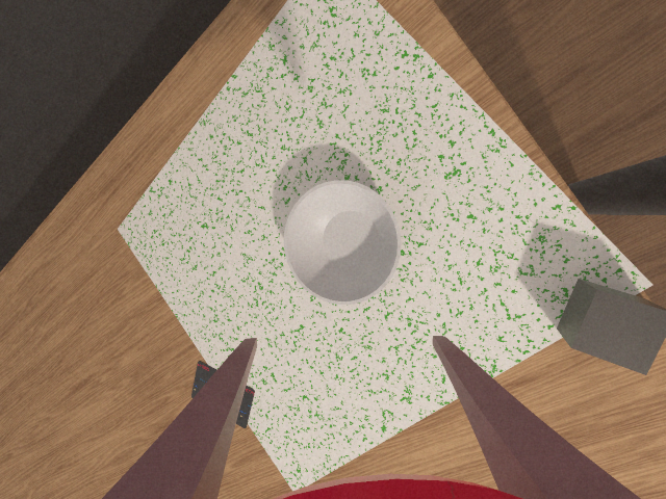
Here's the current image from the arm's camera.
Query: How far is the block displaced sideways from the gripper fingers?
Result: Right: 7 in
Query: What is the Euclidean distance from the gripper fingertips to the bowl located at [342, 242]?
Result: 8 in
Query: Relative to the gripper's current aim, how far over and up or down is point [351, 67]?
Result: Right: 1 in / up: 6 in
